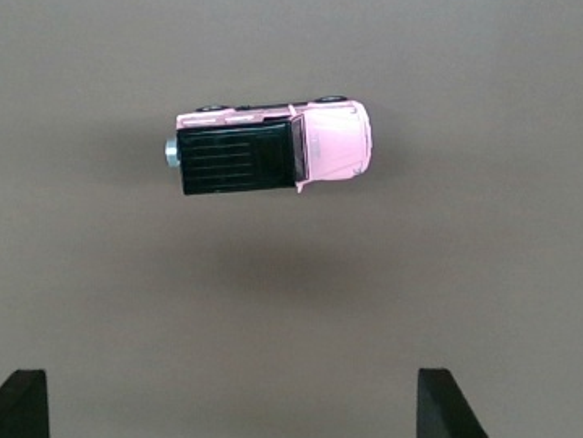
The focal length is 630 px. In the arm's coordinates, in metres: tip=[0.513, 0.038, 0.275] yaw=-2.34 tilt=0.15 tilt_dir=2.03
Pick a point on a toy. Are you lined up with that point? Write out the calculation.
Toy: pixel (292, 143)
Spot straight below the gripper: (275, 158)
Offset right in the image ≈ 0.009 m
Offset up in the image ≈ 0.009 m
Image right, in the arm's axes = (cos(yaw), sin(yaw)) = (cos(-2.34), sin(-2.34)) = (-0.696, -0.718)
Image up, in the arm's axes = (-sin(yaw), cos(yaw)) = (0.718, -0.696)
Move = offset right × image right + offset up × image up = 0.009 × (-0.696, -0.718) + 0.009 × (0.718, -0.696) = (0.000, -0.013) m
New position = tip + move = (0.513, 0.038) + (0.000, -0.013) = (0.513, 0.025) m
Distance to move = √(0.000² + (-0.013)²) = 0.013 m
Lined up (within 0.02 m)? 0.013 < 0.02, so yes
